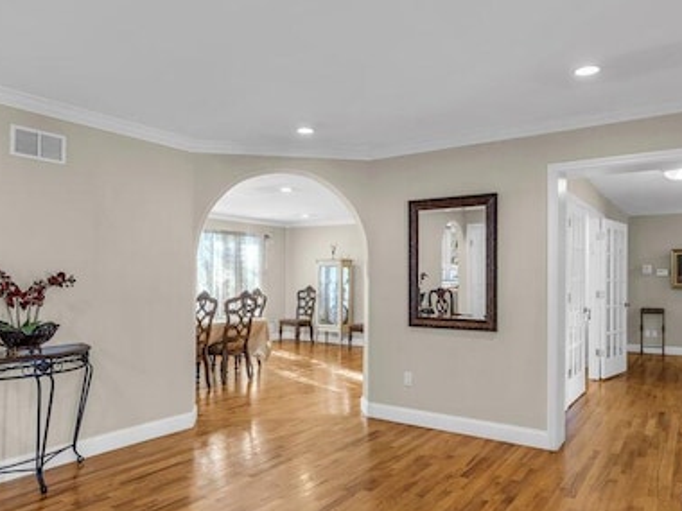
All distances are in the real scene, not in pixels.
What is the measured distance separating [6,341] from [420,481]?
2.71 m

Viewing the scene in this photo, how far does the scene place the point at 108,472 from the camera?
3671 mm

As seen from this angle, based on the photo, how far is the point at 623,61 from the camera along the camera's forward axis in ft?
10.0

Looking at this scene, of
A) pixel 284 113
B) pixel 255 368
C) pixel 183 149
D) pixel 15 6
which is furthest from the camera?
pixel 255 368

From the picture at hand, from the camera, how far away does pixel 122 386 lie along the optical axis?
168 inches

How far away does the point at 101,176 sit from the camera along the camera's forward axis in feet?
13.7

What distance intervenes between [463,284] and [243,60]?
8.50 feet

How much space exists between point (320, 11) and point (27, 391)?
308 cm

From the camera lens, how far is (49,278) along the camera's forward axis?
12.3 ft

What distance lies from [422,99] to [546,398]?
7.94ft

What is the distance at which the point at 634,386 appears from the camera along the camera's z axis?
21.4ft

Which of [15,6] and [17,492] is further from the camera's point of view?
[17,492]

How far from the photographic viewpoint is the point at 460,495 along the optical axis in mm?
3259

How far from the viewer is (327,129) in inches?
175

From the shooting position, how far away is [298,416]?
5.08 m

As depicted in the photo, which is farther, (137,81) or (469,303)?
(469,303)

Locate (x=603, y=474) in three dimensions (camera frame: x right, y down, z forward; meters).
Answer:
(1.76, 1.47, 3.62)

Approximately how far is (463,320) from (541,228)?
98 centimetres

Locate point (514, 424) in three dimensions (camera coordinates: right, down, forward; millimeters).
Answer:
(1378, 1344, 4322)

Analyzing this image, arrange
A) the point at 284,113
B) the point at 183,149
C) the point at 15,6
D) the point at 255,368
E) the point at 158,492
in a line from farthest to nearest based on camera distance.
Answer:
the point at 255,368
the point at 183,149
the point at 284,113
the point at 158,492
the point at 15,6

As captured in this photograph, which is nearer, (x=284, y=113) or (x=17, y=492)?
(x=17, y=492)

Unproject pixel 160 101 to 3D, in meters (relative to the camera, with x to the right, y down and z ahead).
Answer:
(-1.21, -1.03, 3.77)

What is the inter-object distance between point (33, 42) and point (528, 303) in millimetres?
3665
